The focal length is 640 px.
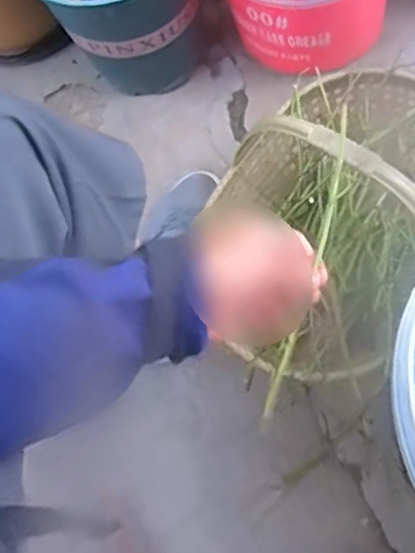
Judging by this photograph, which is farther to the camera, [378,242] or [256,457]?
[256,457]

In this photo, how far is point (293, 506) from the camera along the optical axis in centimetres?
82.5

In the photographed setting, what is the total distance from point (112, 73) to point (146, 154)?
18.5cm

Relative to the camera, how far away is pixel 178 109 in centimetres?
105.1

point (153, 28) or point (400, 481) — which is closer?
point (400, 481)

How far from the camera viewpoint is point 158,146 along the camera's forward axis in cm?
104.5

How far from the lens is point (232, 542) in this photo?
0.82m

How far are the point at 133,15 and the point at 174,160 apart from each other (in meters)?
0.26

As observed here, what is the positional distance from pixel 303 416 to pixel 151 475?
20.0 centimetres

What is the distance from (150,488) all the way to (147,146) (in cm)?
50.8

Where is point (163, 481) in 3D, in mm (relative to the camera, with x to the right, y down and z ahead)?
(-49, 244, 851)

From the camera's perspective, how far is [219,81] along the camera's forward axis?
1.04 meters

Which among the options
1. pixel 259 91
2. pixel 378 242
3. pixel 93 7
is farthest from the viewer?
pixel 259 91

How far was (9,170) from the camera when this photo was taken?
0.49 m

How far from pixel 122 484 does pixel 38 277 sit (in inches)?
19.33

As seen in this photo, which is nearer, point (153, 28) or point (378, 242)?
point (378, 242)

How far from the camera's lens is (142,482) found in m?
0.86

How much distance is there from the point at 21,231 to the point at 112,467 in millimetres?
450

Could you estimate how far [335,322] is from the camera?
762 millimetres

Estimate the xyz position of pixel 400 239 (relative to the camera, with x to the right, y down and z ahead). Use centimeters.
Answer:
(23.4, -4.5, 75.9)

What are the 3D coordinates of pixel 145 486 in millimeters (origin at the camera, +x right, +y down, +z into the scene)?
(-71, 249, 853)

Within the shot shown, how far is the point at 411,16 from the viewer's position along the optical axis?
1.01 metres

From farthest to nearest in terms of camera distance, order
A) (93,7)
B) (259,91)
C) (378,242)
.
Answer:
1. (259,91)
2. (93,7)
3. (378,242)
